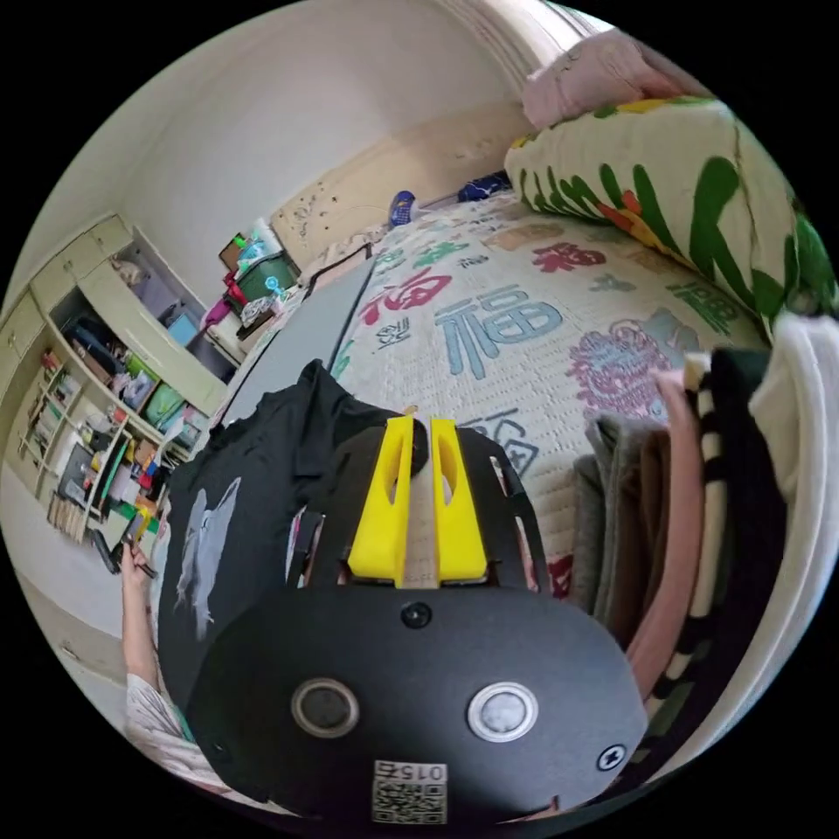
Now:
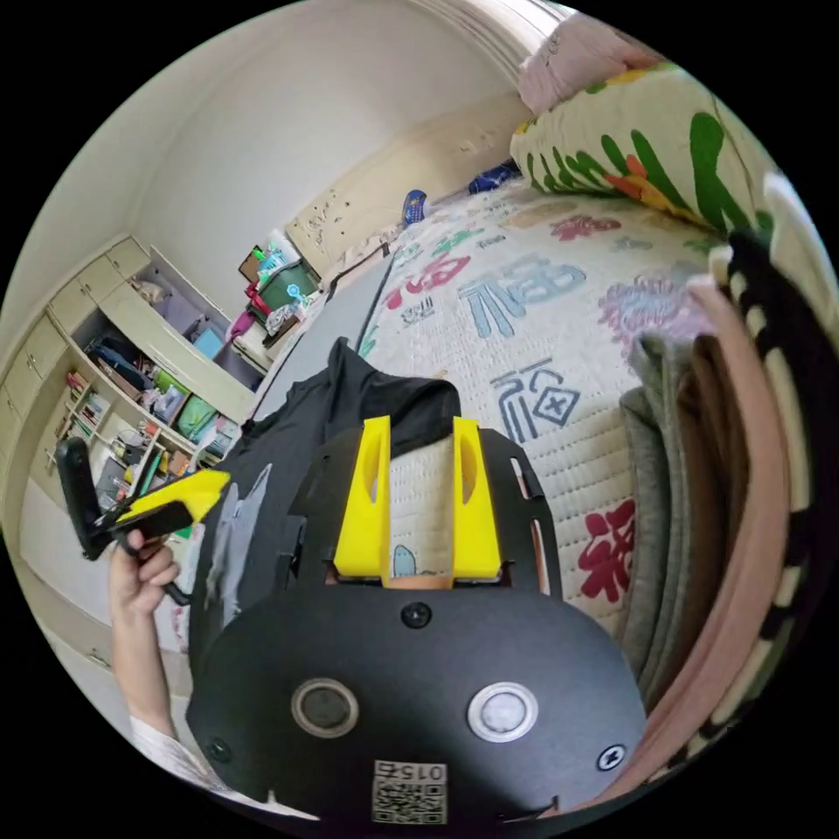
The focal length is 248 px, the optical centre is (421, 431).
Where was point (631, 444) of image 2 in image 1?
[578, 506]
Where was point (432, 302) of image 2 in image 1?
[408, 324]
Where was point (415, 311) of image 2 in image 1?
[391, 332]
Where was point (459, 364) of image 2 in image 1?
[429, 401]
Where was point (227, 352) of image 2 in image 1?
[200, 341]
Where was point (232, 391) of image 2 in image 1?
[203, 381]
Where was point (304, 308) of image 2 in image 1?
[281, 302]
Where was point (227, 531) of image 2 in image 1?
[196, 540]
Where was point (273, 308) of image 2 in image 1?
[250, 299]
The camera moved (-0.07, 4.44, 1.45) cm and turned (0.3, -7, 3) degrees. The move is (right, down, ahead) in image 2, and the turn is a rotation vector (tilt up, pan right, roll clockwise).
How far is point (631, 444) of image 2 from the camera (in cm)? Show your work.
Match in image 1: (578, 506)
Lens distortion: too large to triangulate
Estimated depth: about 14.1 cm
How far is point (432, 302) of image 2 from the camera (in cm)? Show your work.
Match in image 1: (408, 324)
Lens distortion: too large to triangulate
Estimated depth: about 44.6 cm
